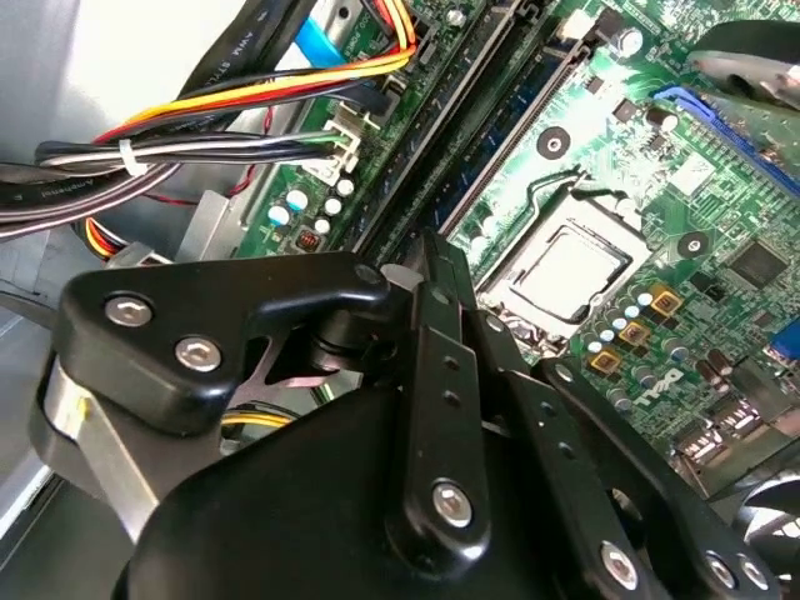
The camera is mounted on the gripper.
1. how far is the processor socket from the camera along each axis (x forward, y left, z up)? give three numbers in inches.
[7.7, -2.8, 0.7]
